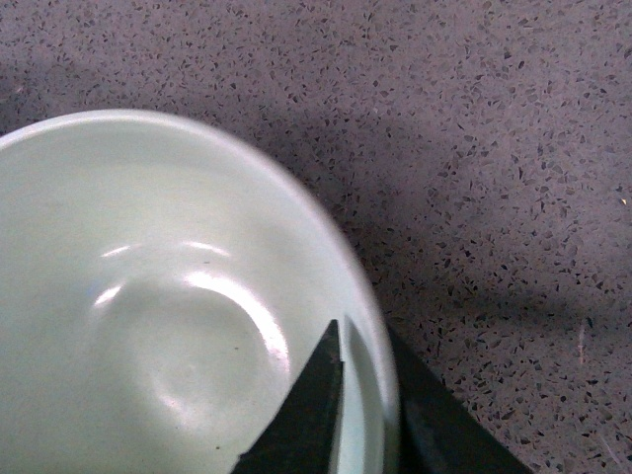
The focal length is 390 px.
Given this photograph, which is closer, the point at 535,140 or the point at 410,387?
the point at 410,387

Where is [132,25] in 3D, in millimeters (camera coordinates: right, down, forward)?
(-78, -93, 166)

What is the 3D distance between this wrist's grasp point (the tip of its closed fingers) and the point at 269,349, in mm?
39

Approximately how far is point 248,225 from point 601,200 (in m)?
0.113

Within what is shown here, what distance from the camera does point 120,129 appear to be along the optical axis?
0.088 meters

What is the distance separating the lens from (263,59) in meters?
0.154

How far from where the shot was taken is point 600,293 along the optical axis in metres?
0.122

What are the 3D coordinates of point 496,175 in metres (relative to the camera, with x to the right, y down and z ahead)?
(0.061, -0.023, 0.133)

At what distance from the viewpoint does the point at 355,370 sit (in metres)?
0.087

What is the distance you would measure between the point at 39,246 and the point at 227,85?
3.45 inches

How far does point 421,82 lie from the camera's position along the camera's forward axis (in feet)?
0.467

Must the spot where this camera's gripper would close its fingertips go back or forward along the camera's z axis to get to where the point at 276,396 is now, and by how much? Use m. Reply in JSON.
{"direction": "forward", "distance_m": 0.026}

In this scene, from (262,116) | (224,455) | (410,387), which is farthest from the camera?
(262,116)

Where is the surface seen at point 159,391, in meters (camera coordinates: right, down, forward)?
(-0.052, 0.050, 0.130)

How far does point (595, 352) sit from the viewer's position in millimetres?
119

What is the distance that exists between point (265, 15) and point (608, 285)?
158 mm

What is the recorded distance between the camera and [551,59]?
0.137 metres

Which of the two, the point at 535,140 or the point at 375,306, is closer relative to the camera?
the point at 375,306

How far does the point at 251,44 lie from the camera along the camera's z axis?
0.156 metres

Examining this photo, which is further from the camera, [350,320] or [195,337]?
[195,337]

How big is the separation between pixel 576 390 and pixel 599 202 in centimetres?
6.0

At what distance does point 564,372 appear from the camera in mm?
119

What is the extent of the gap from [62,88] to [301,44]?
104 millimetres

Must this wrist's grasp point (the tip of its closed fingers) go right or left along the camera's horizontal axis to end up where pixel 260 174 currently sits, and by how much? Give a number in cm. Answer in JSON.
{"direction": "left", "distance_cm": 2.0}

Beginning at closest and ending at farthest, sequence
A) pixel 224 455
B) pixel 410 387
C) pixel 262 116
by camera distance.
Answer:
pixel 410 387 → pixel 224 455 → pixel 262 116

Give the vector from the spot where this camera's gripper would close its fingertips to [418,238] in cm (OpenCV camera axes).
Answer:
(2.6, -2.4, 3.3)
